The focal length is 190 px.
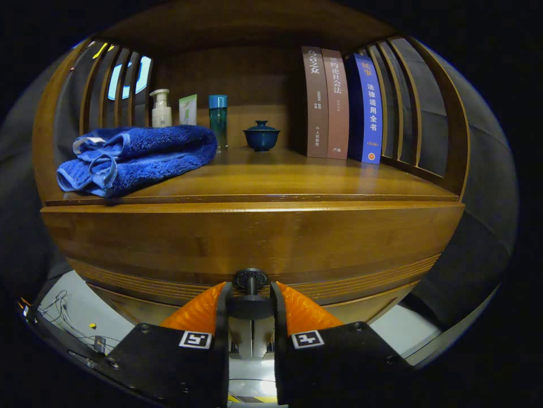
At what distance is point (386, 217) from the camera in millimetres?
127

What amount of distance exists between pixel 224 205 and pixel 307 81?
28.0cm

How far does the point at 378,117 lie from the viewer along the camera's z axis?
25.0 cm

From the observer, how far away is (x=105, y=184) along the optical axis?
0.307 ft

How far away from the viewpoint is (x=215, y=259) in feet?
0.425

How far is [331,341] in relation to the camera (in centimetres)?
5.4

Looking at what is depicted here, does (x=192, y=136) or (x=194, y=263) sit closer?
(x=194, y=263)

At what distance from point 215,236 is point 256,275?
0.050 m

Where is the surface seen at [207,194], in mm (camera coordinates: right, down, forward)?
(-43, -8, 120)

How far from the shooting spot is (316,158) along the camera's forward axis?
0.286 m

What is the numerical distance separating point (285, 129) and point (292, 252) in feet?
1.268

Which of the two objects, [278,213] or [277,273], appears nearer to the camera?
[278,213]

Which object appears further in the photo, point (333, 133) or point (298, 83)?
point (298, 83)

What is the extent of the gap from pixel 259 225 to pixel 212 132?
18.7 cm

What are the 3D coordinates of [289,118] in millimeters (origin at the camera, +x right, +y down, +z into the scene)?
(49, -243, 412)

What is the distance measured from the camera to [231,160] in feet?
0.834

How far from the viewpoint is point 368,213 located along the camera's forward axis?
0.406ft

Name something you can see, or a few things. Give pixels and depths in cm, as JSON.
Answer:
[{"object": "black drawer knob", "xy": [250, 280], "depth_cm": 13.0}]
